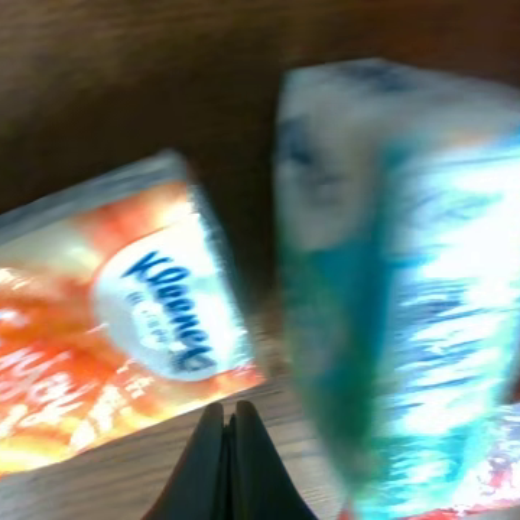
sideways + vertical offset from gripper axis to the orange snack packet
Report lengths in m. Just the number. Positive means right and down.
(-0.031, -0.022)
